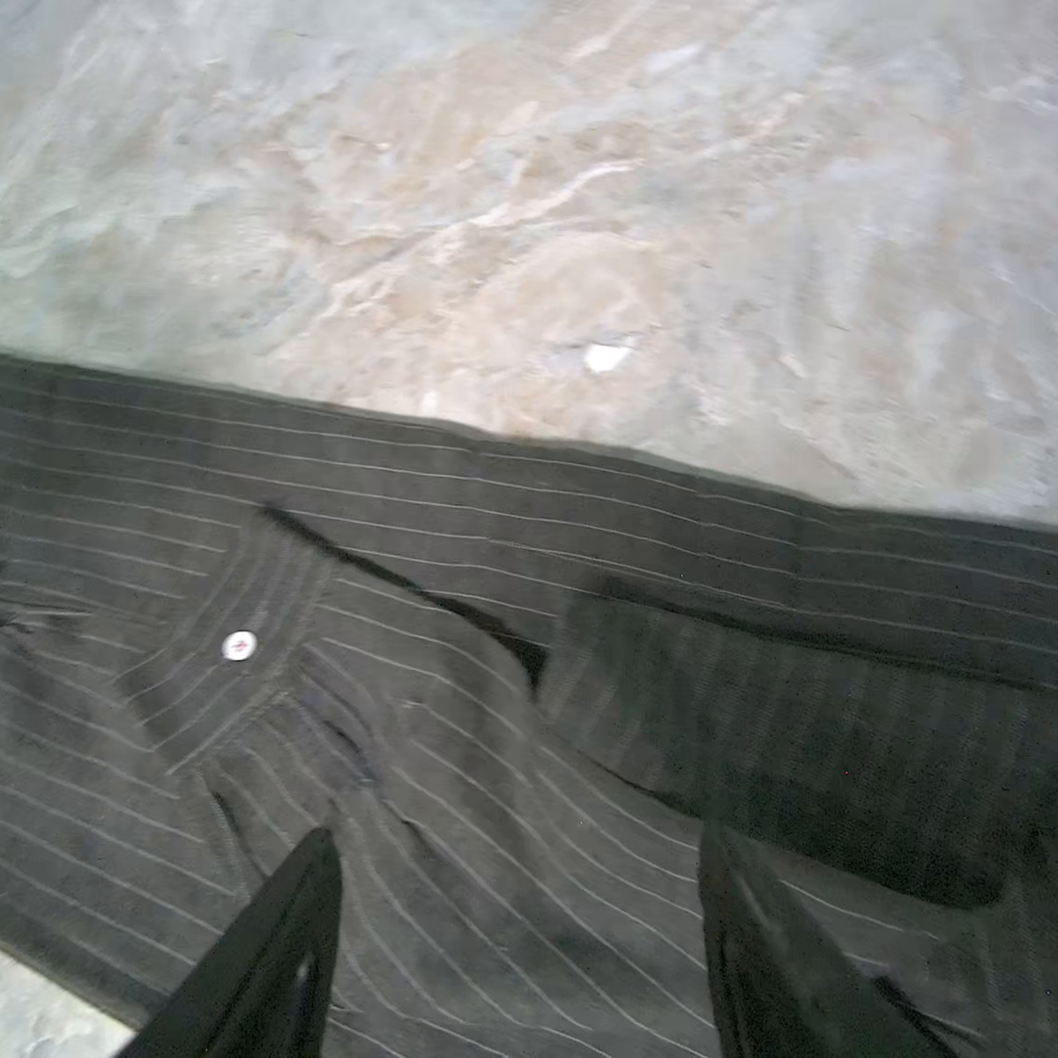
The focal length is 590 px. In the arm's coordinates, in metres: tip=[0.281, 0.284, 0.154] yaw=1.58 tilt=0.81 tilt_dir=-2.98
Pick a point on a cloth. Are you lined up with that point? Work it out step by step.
Cloth: pixel (577, 651)
Spot straight below the gripper: (569, 790)
Offset right in the image ≈ 0.005 m
Offset up in the image ≈ 0.049 m
Image right, in the arm's axes = (cos(yaw), sin(yaw)) = (cos(1.58), sin(1.58)) = (-0.009, 1.000)
Image up, in the arm's axes = (-sin(yaw), cos(yaw)) = (-1.000, -0.009)
Move = offset right · image right + offset up · image up = 0.005 · (-0.009, 1.000) + 0.049 · (-1.000, -0.009) = (-0.049, 0.005) m
Goal = tip + move = (0.281, 0.284) + (-0.049, 0.005) = (0.232, 0.289) m
Distance to move = √((-0.049)² + 0.005²) = 0.049 m
Lined up (within 0.02 m)? 0.049 ≥ 0.02, so no
